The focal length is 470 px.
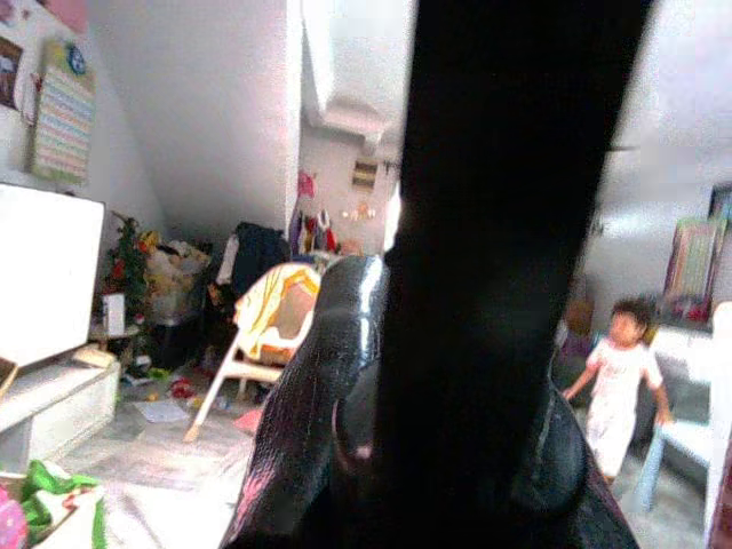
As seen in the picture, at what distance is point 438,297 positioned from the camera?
55 millimetres

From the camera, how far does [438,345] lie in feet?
0.185

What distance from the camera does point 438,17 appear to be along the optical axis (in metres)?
0.048

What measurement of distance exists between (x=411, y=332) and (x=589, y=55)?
0.117 ft

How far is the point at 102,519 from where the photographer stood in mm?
1060

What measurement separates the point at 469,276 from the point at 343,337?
2.8 cm

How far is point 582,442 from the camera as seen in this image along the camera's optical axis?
0.060 meters

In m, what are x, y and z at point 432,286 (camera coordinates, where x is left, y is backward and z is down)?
(-0.008, -0.055, 0.001)

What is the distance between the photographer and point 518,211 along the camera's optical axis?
0.053m

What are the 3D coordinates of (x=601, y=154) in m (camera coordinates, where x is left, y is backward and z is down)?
(-0.026, -0.050, -0.013)

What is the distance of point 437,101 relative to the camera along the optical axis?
0.169ft

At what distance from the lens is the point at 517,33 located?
0.157 feet

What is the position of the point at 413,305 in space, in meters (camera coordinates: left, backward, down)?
(-0.005, -0.056, 0.004)

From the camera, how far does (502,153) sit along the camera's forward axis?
0.168ft
